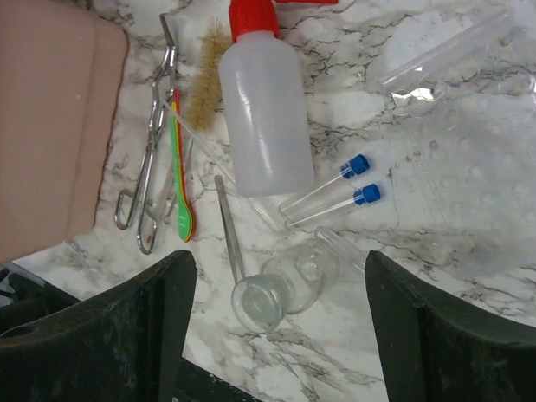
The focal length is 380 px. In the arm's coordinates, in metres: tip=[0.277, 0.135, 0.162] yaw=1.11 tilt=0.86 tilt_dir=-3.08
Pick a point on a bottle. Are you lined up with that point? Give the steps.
Bottle: pixel (261, 77)
Where the gripper would land if it went straight down: (387, 207)
Gap right in the image ≈ -0.075 m
Gap up in the image ≈ 0.091 m
Image right, in the arm's axes = (cos(yaw), sin(yaw)) = (cos(1.11), sin(1.11)) = (0.445, 0.896)
Image up, in the arm's axes = (-sin(yaw), cos(yaw)) = (-0.896, 0.445)
Move = gap right * image right + gap up * image up = -0.075 * (0.445, 0.896) + 0.091 * (-0.896, 0.445) = (-0.115, -0.027) m
Target = tip + move = (0.277, 0.135) + (-0.115, -0.027) = (0.162, 0.108) m
Distance to move = sqrt((-0.115)^2 + (-0.027)^2) = 0.118 m
Lined up (within 0.02 m)? 0.118 >= 0.02, so no
